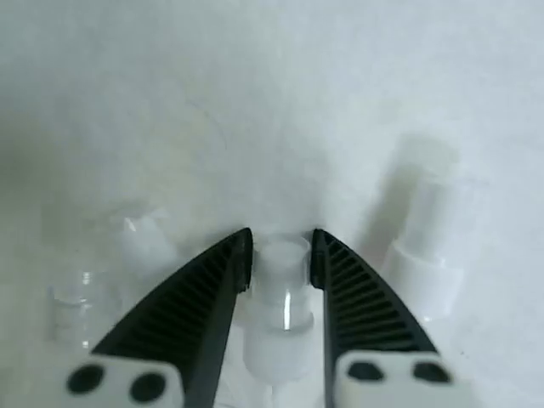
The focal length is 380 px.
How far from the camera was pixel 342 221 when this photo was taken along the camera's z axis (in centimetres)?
12.6

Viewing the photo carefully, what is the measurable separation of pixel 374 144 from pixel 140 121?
70 millimetres

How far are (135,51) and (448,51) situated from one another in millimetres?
87

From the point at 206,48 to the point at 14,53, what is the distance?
0.053 m

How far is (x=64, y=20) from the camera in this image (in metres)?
0.104

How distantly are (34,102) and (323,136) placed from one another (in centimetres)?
8.4

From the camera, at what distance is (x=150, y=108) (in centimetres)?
11.2

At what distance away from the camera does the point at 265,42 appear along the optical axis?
0.349 ft

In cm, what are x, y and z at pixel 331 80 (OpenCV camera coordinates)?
(1.5, -3.6, 11.0)

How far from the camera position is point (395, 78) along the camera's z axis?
0.360ft

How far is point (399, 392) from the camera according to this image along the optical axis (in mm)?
74

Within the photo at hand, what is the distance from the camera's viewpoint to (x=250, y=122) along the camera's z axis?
0.373 ft

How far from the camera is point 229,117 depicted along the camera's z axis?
4.46 inches

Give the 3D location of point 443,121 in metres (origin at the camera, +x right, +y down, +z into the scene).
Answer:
(0.048, -0.025, 0.114)

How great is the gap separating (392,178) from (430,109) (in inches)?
0.91

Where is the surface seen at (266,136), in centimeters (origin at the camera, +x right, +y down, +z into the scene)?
(-0.4, -2.1, 11.5)

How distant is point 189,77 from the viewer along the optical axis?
10.9 cm

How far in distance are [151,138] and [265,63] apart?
0.132 feet
